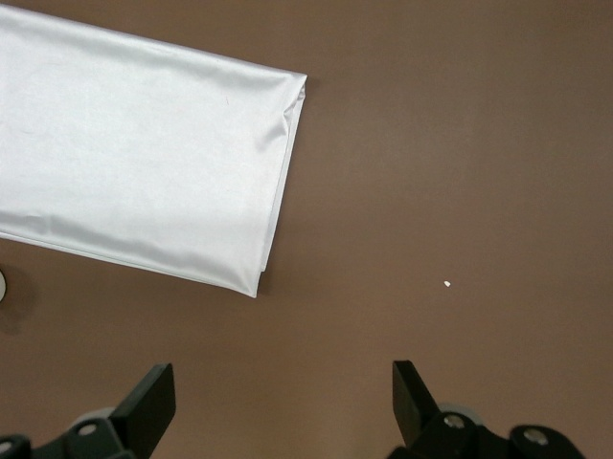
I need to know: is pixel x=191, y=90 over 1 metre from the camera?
No
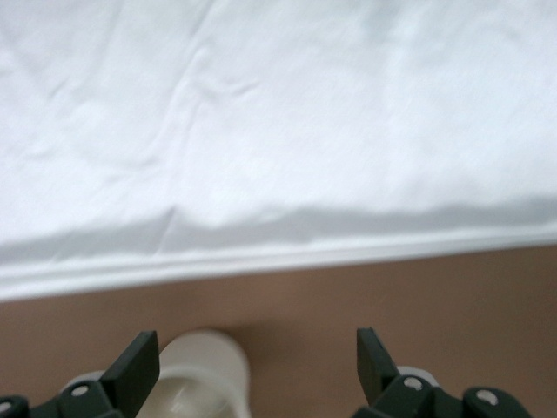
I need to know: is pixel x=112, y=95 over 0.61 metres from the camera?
No
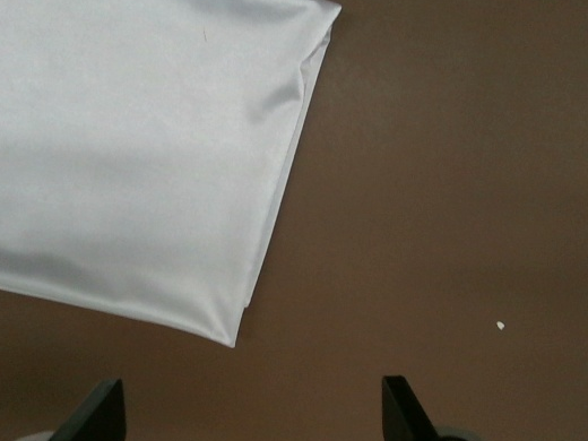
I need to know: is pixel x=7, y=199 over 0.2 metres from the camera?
Yes
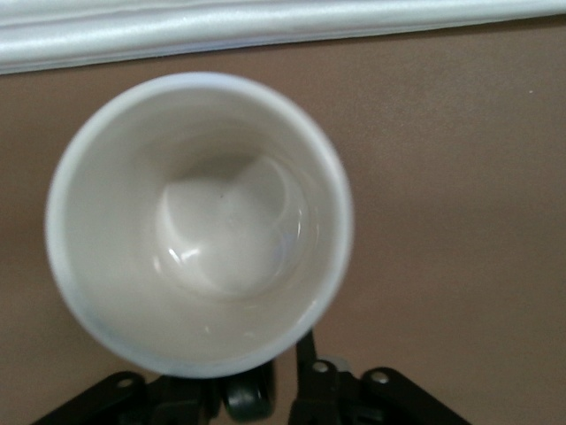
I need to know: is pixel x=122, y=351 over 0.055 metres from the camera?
Yes
